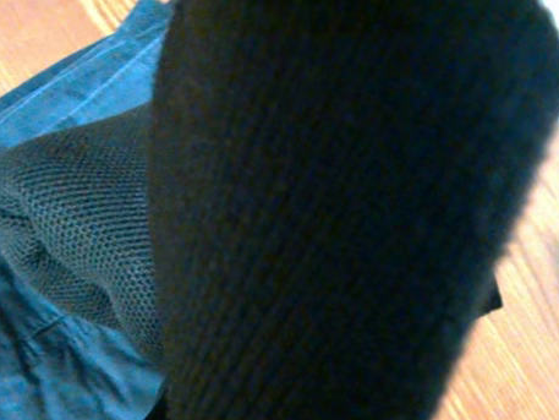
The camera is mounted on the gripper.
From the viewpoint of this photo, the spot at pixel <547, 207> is 42cm away.
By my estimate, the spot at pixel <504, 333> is 39cm from the camera.
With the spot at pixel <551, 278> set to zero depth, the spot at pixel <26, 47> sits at -14cm.
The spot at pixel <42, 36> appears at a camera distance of 27cm.
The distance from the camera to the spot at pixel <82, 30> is 28cm.
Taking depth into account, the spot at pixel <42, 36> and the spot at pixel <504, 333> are 47cm apart.
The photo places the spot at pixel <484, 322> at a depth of 38cm.
